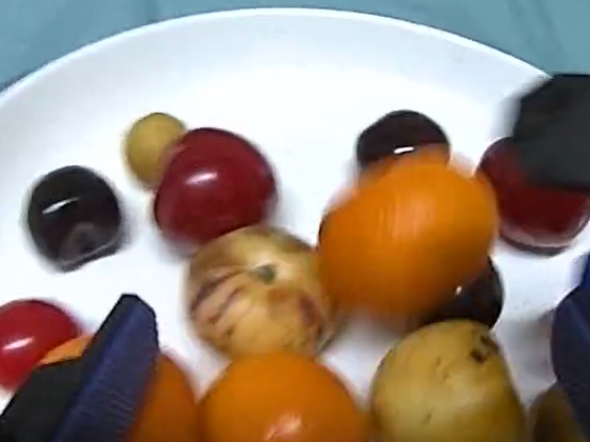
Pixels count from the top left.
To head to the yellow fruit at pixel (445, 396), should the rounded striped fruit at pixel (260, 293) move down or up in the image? down
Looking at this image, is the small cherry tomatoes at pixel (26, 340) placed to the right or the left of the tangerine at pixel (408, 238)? left
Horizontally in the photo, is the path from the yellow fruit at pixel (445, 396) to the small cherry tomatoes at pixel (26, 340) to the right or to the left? left
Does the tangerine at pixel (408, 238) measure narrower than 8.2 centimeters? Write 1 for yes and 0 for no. 1
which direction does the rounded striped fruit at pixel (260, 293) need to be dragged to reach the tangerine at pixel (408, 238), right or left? right
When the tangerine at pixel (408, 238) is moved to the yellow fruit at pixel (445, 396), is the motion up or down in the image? down
